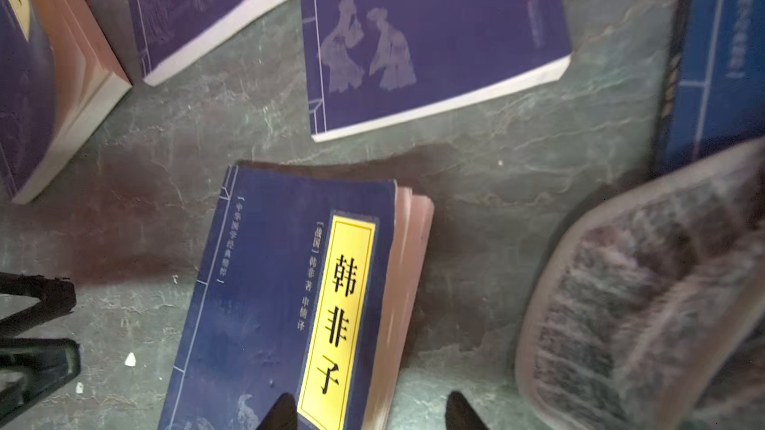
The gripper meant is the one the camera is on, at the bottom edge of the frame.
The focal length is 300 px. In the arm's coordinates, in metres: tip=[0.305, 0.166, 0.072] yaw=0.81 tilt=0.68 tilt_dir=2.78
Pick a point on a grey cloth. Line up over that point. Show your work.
Grey cloth: at (642, 326)
Spot straight below the gripper: (407, 370)
Offset right in the picture ≈ 0.092 m
Offset up in the picture ≈ 0.025 m
Picture right, in the arm's axes = (cos(yaw), sin(yaw)) = (cos(0.81), sin(0.81)) = (0.689, 0.724)
Picture up, in the arm's axes = (-sin(yaw), cos(yaw)) = (-0.724, 0.689)
Move = offset right × picture right + offset up × picture up = 0.092 × (0.689, 0.724) + 0.025 × (-0.724, 0.689) = (0.045, 0.084) m
Goal = tip + move = (0.305, 0.166) + (0.045, 0.084) = (0.350, 0.250) m
Distance to move = √(0.045² + 0.084²) = 0.095 m
Lined up already (within 0.02 m)? 0.095 ≥ 0.02, so no
